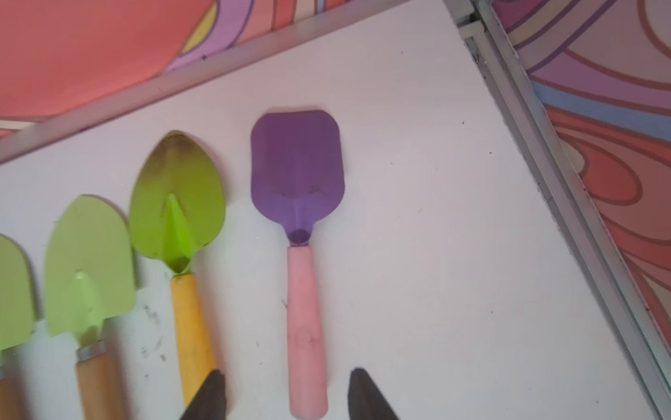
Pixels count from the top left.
distance from the purple shovel @ <296, 162> to the table @ <457, 269> is roughly fourteen centimetres
The range from the camera to the table @ <457, 269> is twenty-four centimetres.
The vector from the spot at <378, 320> to the spot at <123, 65> has a length of twenty-eight centimetres.
Measured from the camera, the purple shovel @ <296, 162> is twenty-two centimetres away.
The 3D distance between the spot at <403, 345> and the spot at <400, 263> comes to five centimetres.
The 3D distance between the spot at <295, 216> and the spot at <427, 224> comes to ten centimetres.
The depth of the spot at <295, 216> is twenty-one centimetres.
